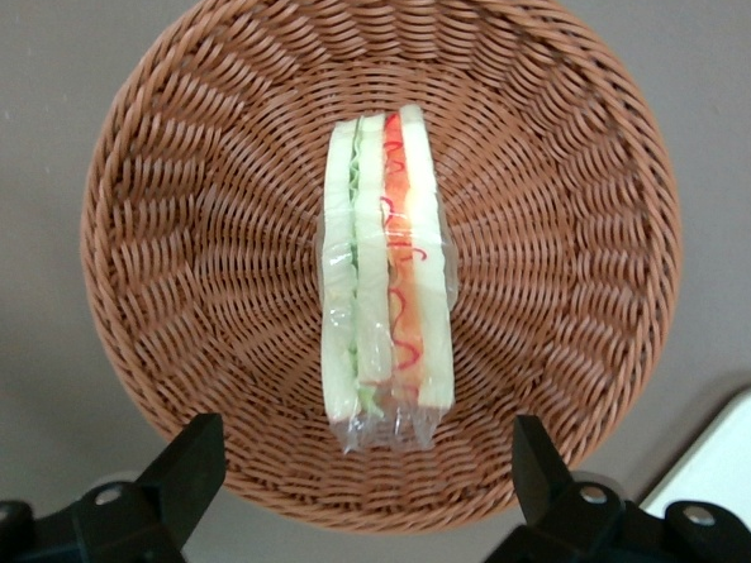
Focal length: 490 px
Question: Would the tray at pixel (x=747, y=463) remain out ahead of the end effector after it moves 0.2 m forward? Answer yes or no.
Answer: No.

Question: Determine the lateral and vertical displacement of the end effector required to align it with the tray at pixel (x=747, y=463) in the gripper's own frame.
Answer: Right 0.232 m / down 0.099 m.

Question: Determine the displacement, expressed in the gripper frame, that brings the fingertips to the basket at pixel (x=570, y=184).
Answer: Right 0.101 m / up 0.079 m / forward 0.118 m.

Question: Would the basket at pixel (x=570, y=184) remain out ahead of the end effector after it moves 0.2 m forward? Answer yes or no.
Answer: No.

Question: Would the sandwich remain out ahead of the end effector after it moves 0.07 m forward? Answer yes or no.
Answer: No.

